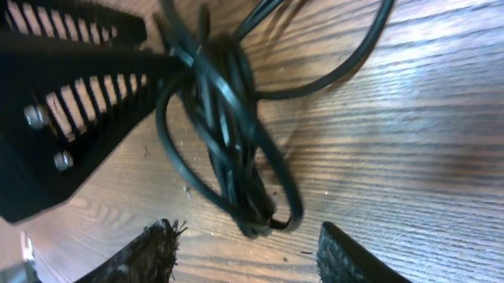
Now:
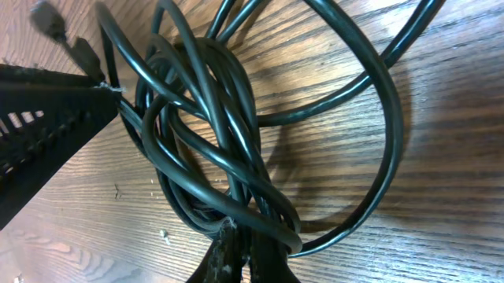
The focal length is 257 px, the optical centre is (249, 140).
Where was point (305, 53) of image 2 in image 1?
[328, 49]
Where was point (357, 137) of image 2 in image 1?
[358, 115]
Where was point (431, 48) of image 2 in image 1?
[417, 55]
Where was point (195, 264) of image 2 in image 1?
[211, 215]
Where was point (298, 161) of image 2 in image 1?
[311, 131]
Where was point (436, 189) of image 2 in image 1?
[409, 156]
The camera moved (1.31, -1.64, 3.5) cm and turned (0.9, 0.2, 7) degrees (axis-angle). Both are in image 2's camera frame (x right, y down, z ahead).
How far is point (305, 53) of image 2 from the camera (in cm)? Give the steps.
Match in image 1: (328, 49)
Lens distortion: small
Without the rotation = (328, 49) rotated by (-0.9, -0.2, -7) degrees = (315, 45)
Parallax in x = 315 − 305 = 10 px
Pixels from centre = 315 − 249 = 66 px
Depth = (focal length × move right − pixels from centre × move ahead) ÷ parallax = (257 × 1.31 − 66 × 3.5) ÷ 10 = (336.67 − 231) ÷ 10 = 105.67 ÷ 10 = 10.6 cm
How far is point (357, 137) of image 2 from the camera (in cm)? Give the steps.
Match in image 1: (358, 115)
Lens distortion: small
Without the rotation = (358, 115) rotated by (-0.9, -0.2, -7) degrees = (353, 106)
Parallax in y = 106 − 137 = -31 px
Pixels from centre = 106 − 140 = -34 px
Depth = (focal length × move down − pixels from centre × move ahead) ÷ parallax = (257 × (-1.64) − (-34) × 3.5) ÷ (-31) = (-421.48 − (-119)) ÷ (-31) = -302.48 ÷ (-31) = 9.8 cm
